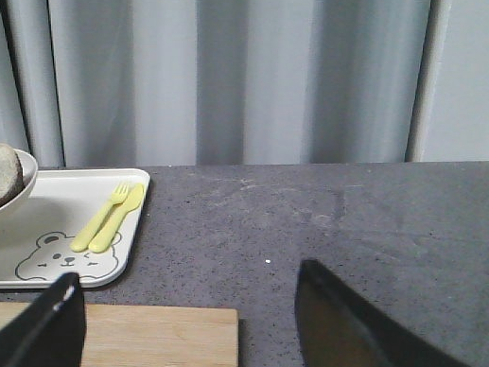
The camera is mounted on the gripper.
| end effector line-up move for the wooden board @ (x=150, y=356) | Left by 32 millimetres / down by 203 millimetres |
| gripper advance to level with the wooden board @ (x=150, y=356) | 207 millimetres |
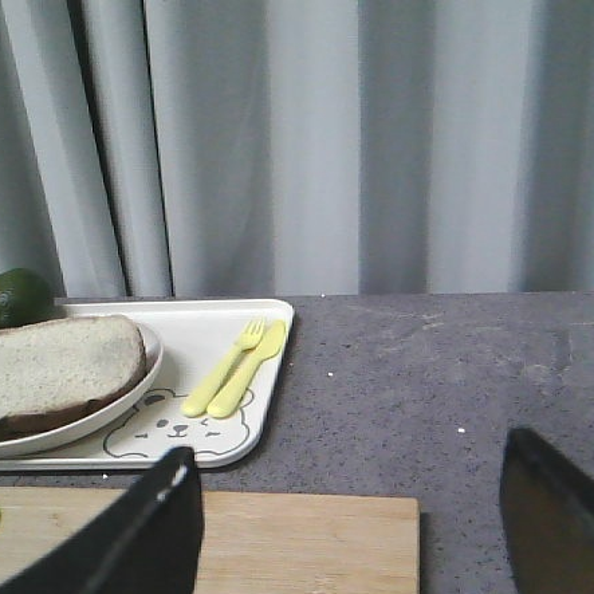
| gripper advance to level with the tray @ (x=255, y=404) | 384 millimetres |
